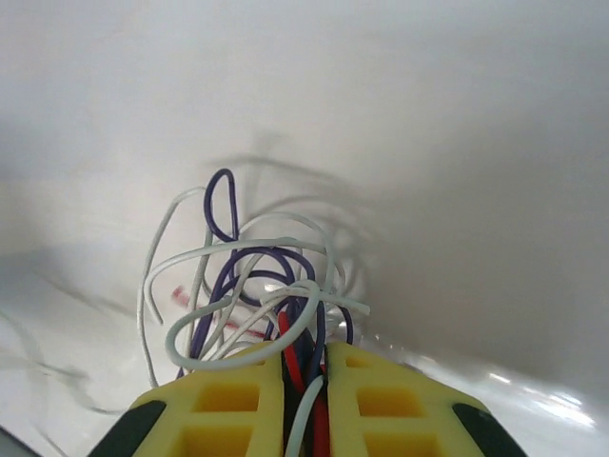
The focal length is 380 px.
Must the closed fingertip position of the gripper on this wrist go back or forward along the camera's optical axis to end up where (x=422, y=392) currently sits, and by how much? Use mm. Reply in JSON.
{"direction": "back", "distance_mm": 27}

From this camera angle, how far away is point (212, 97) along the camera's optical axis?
0.128m

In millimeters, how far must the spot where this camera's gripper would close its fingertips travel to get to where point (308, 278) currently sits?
27

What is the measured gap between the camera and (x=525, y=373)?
101 mm

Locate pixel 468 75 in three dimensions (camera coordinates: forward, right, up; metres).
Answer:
(0.096, 0.043, 0.040)

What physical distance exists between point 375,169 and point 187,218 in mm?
73

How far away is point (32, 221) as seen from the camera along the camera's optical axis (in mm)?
179

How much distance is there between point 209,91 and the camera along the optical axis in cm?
12.8

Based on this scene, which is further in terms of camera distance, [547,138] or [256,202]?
[256,202]

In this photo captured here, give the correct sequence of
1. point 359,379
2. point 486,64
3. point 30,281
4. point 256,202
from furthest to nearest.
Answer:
point 30,281, point 256,202, point 486,64, point 359,379

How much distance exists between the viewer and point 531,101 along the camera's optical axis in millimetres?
91

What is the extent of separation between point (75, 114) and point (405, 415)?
6.56 inches

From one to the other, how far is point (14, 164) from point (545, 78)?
217mm

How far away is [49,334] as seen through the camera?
0.616 ft

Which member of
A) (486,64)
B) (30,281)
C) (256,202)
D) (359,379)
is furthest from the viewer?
(30,281)

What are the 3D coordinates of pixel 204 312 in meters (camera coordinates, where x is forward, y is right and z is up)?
(0.115, -0.030, -0.026)

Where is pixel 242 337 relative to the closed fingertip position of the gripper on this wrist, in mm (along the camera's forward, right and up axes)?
(40, -23, -5)

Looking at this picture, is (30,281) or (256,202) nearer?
(256,202)

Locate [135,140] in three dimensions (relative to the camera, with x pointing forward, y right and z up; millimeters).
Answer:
(145, -65, 34)

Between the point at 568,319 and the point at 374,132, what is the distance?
7.1cm

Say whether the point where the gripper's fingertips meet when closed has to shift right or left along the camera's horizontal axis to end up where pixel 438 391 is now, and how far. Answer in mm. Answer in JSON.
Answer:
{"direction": "right", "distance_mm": 23}

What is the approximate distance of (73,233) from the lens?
0.168 m

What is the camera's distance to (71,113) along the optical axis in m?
0.158

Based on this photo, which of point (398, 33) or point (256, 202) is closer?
point (398, 33)

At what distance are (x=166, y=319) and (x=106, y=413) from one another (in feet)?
0.229

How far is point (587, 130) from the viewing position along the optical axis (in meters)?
0.088
